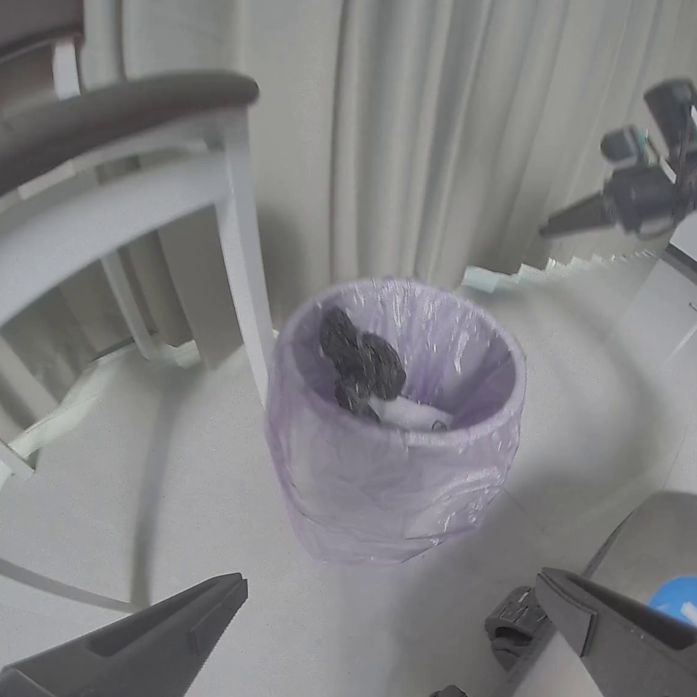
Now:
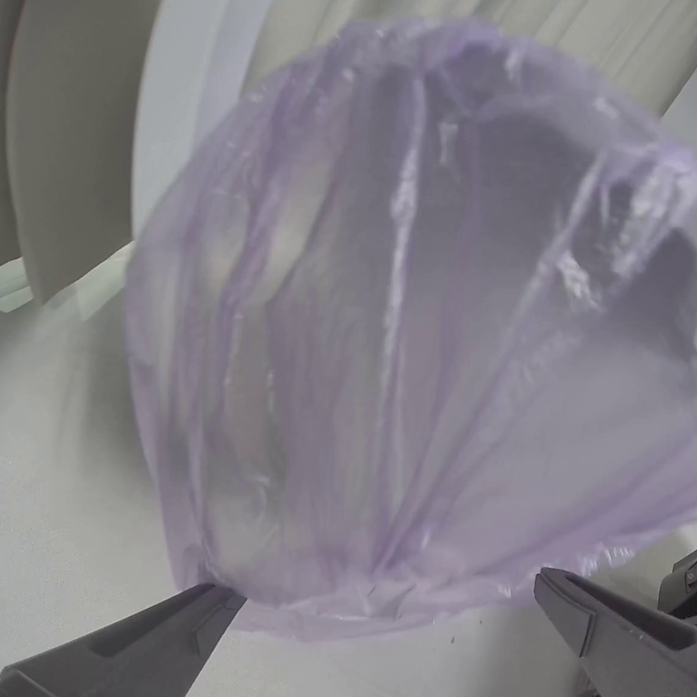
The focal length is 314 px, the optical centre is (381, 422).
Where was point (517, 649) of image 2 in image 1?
[446, 583]
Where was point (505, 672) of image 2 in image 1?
[431, 593]
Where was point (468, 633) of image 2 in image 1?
[412, 560]
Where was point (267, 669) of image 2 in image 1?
[295, 542]
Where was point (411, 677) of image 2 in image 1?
[366, 570]
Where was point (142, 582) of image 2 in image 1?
[252, 497]
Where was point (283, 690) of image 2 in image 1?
[299, 553]
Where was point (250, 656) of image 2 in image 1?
[290, 535]
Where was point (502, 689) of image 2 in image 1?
[425, 603]
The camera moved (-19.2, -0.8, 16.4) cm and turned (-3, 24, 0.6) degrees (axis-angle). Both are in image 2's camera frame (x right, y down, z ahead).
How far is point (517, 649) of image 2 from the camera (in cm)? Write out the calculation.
Match in image 1: (446, 583)
Lens distortion: too large to triangulate
Estimated depth ≈ 22.1 cm
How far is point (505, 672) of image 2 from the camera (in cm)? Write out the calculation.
Match in image 1: (431, 593)
Lens distortion: too large to triangulate
Estimated depth ≈ 20.4 cm
